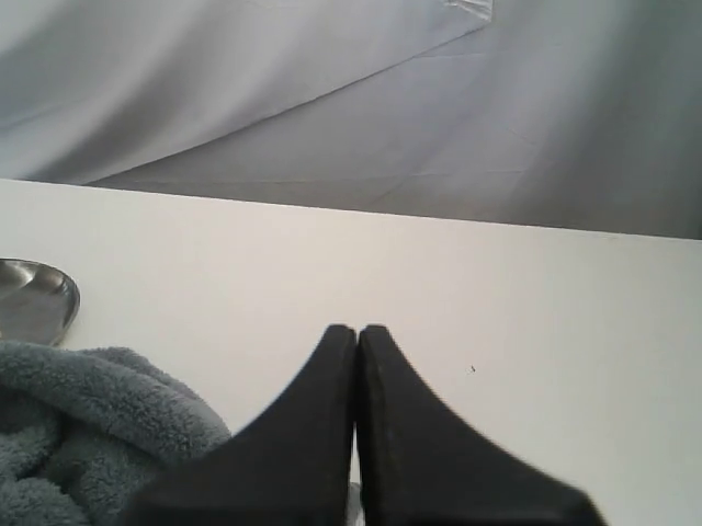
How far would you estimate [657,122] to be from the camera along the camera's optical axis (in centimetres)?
107.3

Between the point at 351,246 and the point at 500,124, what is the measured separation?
2.129 ft

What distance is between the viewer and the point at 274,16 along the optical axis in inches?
44.21

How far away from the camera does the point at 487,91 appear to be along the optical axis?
1.121 metres

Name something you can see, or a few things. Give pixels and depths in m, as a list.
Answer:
- towel (83, 426): 0.217 m

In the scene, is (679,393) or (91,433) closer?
(91,433)

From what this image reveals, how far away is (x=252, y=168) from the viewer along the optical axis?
1.293 meters

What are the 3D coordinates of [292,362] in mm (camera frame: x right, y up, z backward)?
(-47, -100, -444)

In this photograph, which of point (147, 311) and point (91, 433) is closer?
point (91, 433)

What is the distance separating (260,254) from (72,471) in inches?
16.31

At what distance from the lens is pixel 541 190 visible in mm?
1179

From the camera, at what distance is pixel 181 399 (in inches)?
8.52

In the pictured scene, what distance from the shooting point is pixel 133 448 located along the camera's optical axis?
21.0cm

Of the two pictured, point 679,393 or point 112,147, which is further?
point 112,147

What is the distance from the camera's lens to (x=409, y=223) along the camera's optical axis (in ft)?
2.295

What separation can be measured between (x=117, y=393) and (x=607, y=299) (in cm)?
47.2

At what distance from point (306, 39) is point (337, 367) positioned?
113.3 centimetres

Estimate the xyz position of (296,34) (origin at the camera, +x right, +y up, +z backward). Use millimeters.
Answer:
(-111, 430, -1131)
